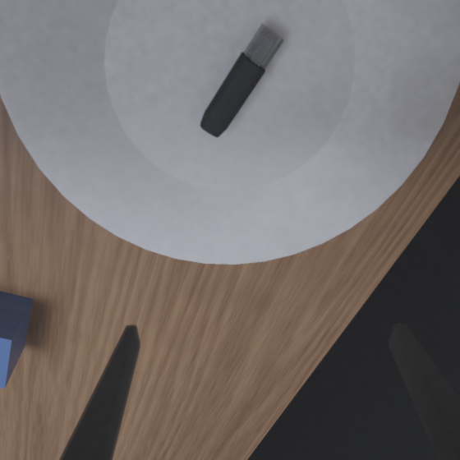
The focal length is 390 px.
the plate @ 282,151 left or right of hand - Right.
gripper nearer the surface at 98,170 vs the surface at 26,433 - The surface at 98,170.
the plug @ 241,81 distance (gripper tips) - 121 millimeters.
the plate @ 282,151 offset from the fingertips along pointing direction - 125 millimeters.
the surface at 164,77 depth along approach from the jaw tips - 121 millimeters.
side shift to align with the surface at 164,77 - Left: 44 millimeters.
